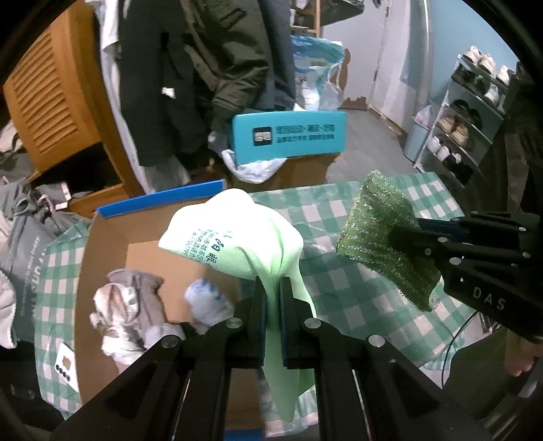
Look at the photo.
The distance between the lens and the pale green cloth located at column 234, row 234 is 12 cm.
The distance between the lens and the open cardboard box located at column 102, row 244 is 25 cm.
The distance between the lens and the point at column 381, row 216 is 15 cm.
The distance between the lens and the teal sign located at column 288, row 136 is 53 cm.
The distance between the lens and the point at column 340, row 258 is 35 cm.
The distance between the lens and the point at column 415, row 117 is 99 cm.
